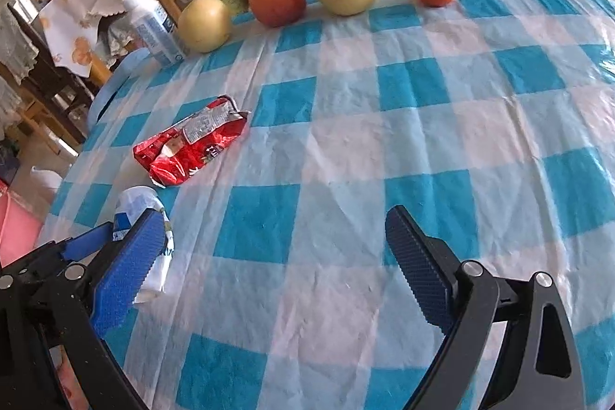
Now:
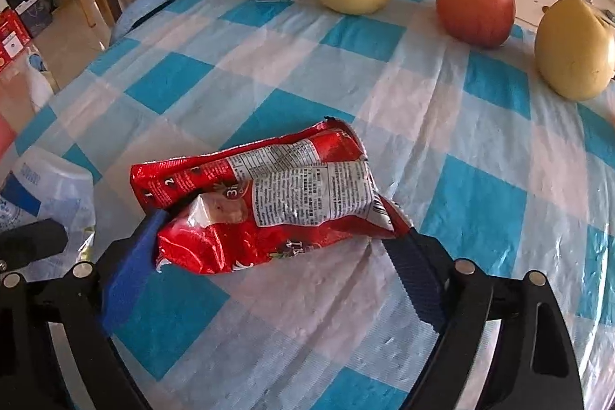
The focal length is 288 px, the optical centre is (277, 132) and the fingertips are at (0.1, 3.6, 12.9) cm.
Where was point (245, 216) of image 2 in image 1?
[183, 141]
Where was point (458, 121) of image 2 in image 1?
[270, 68]
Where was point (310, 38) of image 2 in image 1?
[195, 73]
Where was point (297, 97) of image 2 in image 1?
[192, 102]
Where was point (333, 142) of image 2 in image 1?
[215, 102]
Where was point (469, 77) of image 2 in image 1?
[280, 43]
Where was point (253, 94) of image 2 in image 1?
[172, 112]
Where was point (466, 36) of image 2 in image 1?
[275, 23]
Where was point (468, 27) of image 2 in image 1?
[273, 18]
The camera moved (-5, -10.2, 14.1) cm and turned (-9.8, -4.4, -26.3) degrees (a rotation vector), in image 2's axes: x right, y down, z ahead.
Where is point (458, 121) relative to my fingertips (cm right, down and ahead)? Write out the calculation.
In image 1: (270, 68)
Lens distortion: too large to triangulate
Estimated depth: about 14.6 cm
Right of the camera: about 10.7 cm
Down from the camera: about -0.6 cm
Offset = (right, down, depth) - fingertips = (10.7, -0.6, 14.6) - (0.1, 3.6, 12.9) = (10.6, -4.2, 1.7) cm
Would closing now pinch that exact spot? no
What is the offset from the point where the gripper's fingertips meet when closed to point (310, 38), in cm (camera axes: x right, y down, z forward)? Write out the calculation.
In image 1: (195, 73)
Lens distortion: too large to triangulate
Estimated depth: about 21.6 cm
Right of the camera: about 2.6 cm
Down from the camera: about -7.3 cm
Offset = (right, down, depth) - fingertips = (2.6, -7.3, 21.6) - (0.1, 3.6, 12.9) = (2.5, -10.9, 8.7) cm
Would closing now pinch that exact spot? no
